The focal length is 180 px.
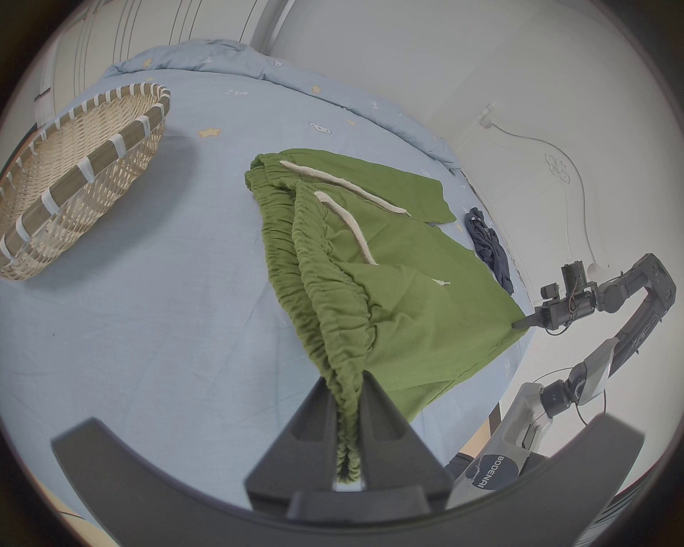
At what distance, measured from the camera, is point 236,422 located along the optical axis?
98 mm

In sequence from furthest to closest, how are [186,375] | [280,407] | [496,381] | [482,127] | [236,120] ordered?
[482,127] > [496,381] > [236,120] > [280,407] > [186,375]

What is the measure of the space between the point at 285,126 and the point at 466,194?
3.137 feet

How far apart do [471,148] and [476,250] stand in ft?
3.844

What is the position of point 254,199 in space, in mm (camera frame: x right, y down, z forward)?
(-97, -83, 184)

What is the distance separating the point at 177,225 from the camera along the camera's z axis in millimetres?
131

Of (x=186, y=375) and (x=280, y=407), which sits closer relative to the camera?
(x=186, y=375)

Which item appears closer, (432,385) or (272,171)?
(272,171)

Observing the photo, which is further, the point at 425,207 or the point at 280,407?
the point at 425,207

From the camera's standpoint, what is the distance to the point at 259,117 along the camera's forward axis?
262mm

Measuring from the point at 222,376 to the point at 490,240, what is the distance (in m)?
0.696

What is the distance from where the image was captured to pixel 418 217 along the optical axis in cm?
32.7

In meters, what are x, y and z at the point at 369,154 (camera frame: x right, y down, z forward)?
(0.067, -0.285, 0.392)

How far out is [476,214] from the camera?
676 mm

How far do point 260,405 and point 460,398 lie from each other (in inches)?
10.46

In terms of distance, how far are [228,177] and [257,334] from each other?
17.7 cm

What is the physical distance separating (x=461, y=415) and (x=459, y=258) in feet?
0.840

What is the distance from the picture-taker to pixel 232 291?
13.8cm

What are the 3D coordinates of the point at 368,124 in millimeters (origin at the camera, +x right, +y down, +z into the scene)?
(95, -535, 545)

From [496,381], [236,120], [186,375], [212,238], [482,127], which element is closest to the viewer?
[186,375]

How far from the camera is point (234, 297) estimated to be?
0.449 ft

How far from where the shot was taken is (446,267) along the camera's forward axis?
262 mm

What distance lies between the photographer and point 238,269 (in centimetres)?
14.7
